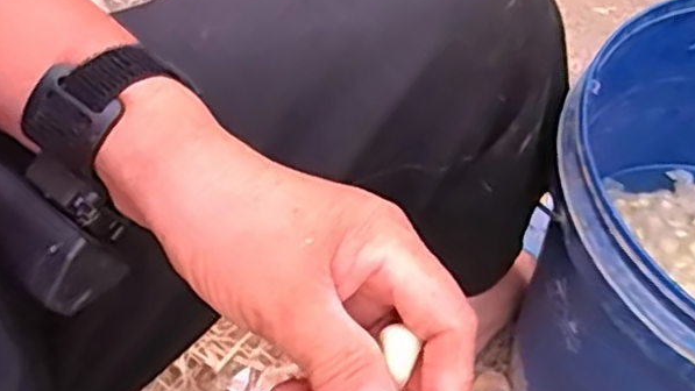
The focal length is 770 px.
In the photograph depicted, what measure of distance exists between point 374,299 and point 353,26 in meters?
0.144

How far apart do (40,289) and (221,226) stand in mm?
86

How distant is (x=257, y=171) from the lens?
0.905 feet

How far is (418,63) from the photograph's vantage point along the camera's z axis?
36.3cm

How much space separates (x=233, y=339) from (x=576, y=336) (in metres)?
0.373

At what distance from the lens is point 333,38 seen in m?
0.366

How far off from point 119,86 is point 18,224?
76 millimetres

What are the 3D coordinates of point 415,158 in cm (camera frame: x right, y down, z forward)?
(3.4, -1.9, 38.6)

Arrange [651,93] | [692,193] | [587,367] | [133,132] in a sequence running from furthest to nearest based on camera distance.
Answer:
[692,193] > [651,93] > [587,367] > [133,132]

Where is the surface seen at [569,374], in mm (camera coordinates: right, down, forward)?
(168, 134, 585)

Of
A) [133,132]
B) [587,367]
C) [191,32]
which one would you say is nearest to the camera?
[133,132]

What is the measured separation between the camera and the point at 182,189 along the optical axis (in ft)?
0.880

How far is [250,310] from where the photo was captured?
0.261 m

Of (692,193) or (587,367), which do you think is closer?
(587,367)

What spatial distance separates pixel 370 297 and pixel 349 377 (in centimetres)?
3.3

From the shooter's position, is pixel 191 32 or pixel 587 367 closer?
pixel 191 32

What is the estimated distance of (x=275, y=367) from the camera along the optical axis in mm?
773

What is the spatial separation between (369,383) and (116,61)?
5.80 inches

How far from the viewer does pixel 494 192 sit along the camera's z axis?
473 mm

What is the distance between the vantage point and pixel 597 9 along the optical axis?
41.91 inches

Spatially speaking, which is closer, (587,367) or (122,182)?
(122,182)

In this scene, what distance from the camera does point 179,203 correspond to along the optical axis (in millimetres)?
268

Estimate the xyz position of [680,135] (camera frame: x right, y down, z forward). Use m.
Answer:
(0.300, -0.054, 0.674)
